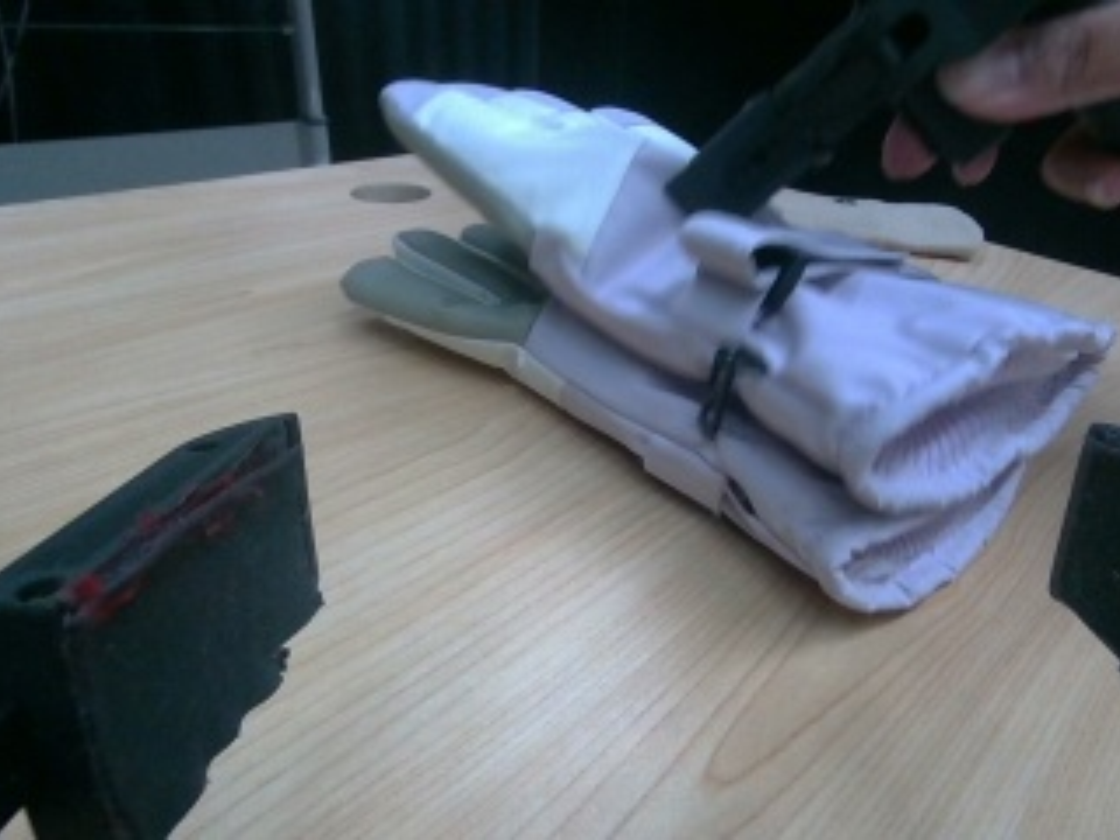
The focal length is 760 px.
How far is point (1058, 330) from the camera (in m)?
0.186
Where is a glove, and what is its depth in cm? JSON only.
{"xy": [456, 292], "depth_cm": 28.2}
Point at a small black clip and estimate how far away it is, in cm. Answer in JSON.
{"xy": [740, 358], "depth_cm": 19.0}
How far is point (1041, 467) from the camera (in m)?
0.253
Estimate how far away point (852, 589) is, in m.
0.178
